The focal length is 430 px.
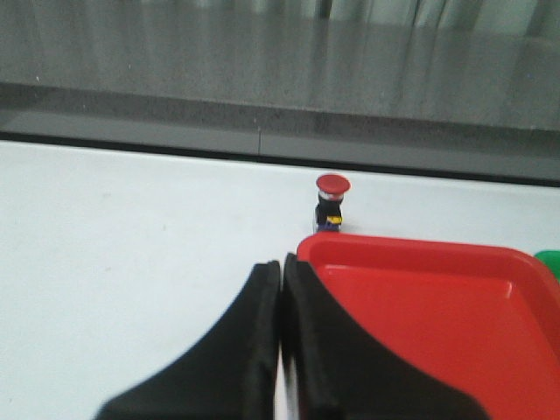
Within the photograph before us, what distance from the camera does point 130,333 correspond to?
1.282 feet

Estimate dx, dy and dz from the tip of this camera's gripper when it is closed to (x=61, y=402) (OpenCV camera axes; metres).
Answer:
(-0.167, 0.128, 0.218)

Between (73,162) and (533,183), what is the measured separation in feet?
2.206

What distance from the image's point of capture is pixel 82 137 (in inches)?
25.14

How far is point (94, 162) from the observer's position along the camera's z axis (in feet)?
1.997

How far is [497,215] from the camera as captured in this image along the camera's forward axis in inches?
23.38

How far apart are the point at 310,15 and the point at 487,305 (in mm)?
830

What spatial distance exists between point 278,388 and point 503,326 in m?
0.233

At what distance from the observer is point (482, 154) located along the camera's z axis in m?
0.631

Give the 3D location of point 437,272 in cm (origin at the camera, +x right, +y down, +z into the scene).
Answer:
(17.4, 8.9, 47.9)

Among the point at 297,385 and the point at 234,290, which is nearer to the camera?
the point at 297,385

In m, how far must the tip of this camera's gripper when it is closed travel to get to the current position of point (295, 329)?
0.029

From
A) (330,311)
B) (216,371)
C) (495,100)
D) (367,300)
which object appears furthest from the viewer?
(495,100)

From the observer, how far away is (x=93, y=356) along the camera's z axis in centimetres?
36.9

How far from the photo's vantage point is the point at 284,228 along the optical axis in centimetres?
53.1

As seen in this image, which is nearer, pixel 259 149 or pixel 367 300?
pixel 367 300

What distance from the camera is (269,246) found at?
1.646 feet

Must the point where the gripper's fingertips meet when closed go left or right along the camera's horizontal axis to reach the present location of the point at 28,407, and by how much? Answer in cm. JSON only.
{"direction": "left", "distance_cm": 19.0}

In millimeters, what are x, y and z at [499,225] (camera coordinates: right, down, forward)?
(289, 44, 576)

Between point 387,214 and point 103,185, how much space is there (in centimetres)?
37.4

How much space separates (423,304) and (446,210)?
19.4cm

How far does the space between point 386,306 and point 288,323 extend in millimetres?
360

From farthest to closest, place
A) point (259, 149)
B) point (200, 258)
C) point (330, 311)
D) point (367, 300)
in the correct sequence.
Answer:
point (259, 149) > point (200, 258) > point (367, 300) > point (330, 311)

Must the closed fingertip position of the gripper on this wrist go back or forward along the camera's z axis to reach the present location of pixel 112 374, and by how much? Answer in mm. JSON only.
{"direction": "forward", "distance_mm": 240}

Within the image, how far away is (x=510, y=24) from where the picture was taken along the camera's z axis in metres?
1.082

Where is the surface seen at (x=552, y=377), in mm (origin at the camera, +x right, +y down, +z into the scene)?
(241, 164, 384)

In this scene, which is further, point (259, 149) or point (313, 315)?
point (259, 149)
